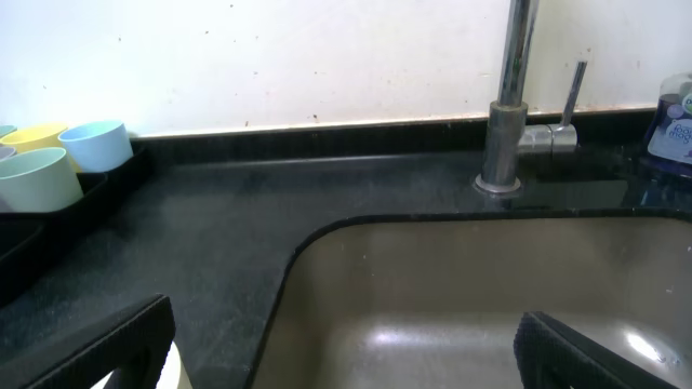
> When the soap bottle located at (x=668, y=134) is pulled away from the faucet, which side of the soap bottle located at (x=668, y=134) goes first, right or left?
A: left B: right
B
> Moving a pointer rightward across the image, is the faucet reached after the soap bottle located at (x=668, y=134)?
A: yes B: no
B
